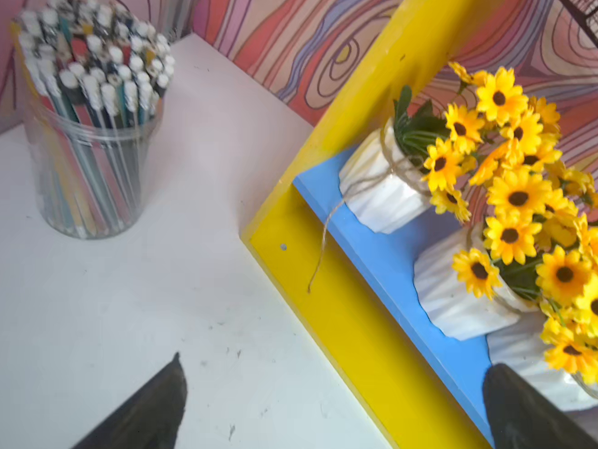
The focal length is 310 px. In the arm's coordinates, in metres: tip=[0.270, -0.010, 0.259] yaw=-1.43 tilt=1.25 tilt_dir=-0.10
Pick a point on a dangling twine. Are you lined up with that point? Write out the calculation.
Dangling twine: pixel (362, 185)
Going straight down, the gripper lands at: (159, 444)
Error right in the picture: about 0.073 m
Error up in the picture: about 0.165 m
Picture right, in the arm's axes = (cos(yaw), sin(yaw)) = (cos(-1.43), sin(-1.43)) = (0.140, -0.990)
Picture up, in the arm's axes = (-sin(yaw), cos(yaw)) = (0.990, 0.140)
Move = error right * picture right + error up * picture up = 0.073 * (0.140, -0.990) + 0.165 * (0.990, 0.140) = (0.174, -0.049) m
Goal = tip + move = (0.270, -0.010) + (0.174, -0.049) = (0.444, -0.059) m
Distance to move = sqrt(0.174^2 + (-0.049)^2) = 0.181 m
Lined up (within 0.02 m)? 0.181 >= 0.02, so no
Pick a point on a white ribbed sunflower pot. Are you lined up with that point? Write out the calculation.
White ribbed sunflower pot: pixel (383, 202)
Going straight down, the gripper lands at: (159, 444)
Error right in the picture: about 0.091 m
Error up in the picture: about 0.152 m
Picture right, in the arm's axes = (cos(yaw), sin(yaw)) = (cos(-1.43), sin(-1.43)) = (0.140, -0.990)
Picture up, in the arm's axes = (-sin(yaw), cos(yaw)) = (0.990, 0.140)
Move = error right * picture right + error up * picture up = 0.091 * (0.140, -0.990) + 0.152 * (0.990, 0.140) = (0.163, -0.069) m
Goal = tip + move = (0.270, -0.010) + (0.163, -0.069) = (0.433, -0.079) m
Distance to move = sqrt(0.163^2 + (-0.069)^2) = 0.177 m
Lined up (within 0.02 m)? 0.177 >= 0.02, so no
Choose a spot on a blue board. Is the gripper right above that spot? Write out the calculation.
Blue board: pixel (383, 255)
Going straight down, the gripper lands at: (159, 444)
Error right in the picture: about 0.130 m
Error up in the picture: about 0.138 m
Picture right, in the arm's axes = (cos(yaw), sin(yaw)) = (cos(-1.43), sin(-1.43)) = (0.140, -0.990)
Picture up, in the arm's axes = (-sin(yaw), cos(yaw)) = (0.990, 0.140)
Move = error right * picture right + error up * picture up = 0.130 * (0.140, -0.990) + 0.138 * (0.990, 0.140) = (0.155, -0.109) m
Goal = tip + move = (0.270, -0.010) + (0.155, -0.109) = (0.425, -0.119) m
Distance to move = sqrt(0.155^2 + (-0.109)^2) = 0.189 m
Lined up (within 0.02 m)? 0.189 >= 0.02, so no
